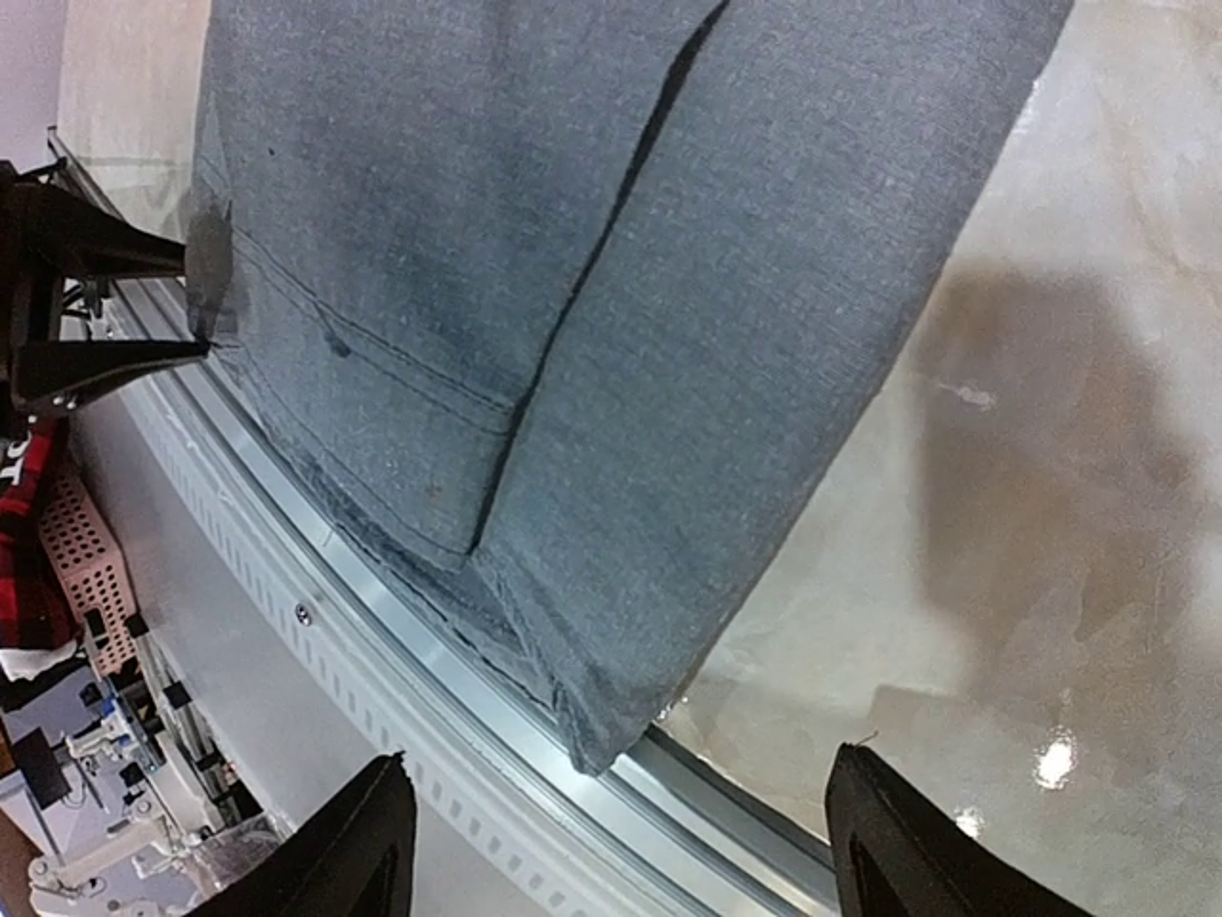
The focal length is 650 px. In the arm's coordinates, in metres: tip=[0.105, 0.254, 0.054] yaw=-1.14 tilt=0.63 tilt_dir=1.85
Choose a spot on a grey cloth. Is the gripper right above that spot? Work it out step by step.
Grey cloth: at (575, 482)
Where the gripper would land: (747, 650)
Gap right in the image ~ -0.040 m
Gap up in the image ~ 0.030 m
Image right, in the arm's axes = (cos(yaw), sin(yaw)) = (cos(-1.14), sin(-1.14)) = (0.418, -0.909)
Image up, in the arm's axes = (-sin(yaw), cos(yaw)) = (0.909, 0.418)
Move = gap right * image right + gap up * image up = -0.040 * (0.418, -0.909) + 0.030 * (0.909, 0.418) = (0.011, 0.049) m
New position = tip + move = (0.105, 0.254) + (0.011, 0.049) = (0.116, 0.303) m
Length of the move = sqrt(0.011**2 + 0.049**2) = 0.050 m
Lined up (within 0.02 m)? 0.050 >= 0.02, so no
